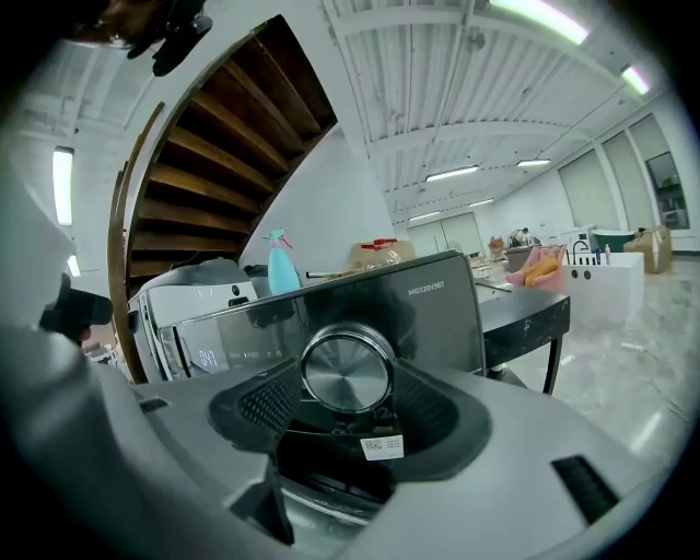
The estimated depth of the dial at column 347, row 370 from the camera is 0.1 m.
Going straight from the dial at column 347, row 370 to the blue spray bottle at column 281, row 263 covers 0.4 m.
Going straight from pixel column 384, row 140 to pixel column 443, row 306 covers 2.9 m.
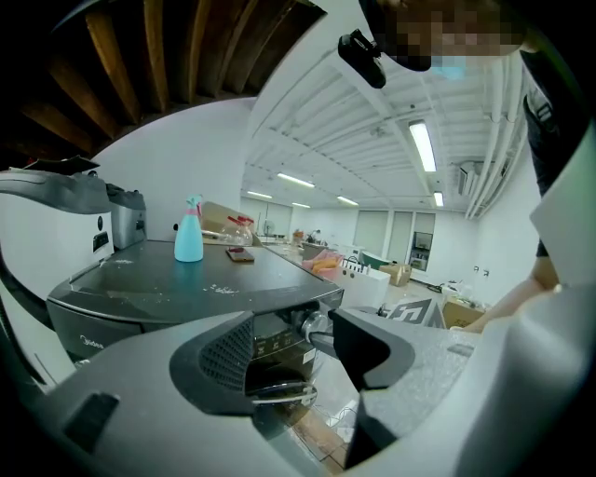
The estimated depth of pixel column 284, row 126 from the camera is 2.0 m.
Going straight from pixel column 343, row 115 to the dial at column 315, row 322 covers 2.4 m.
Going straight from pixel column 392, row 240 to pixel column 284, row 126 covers 5.2 m.
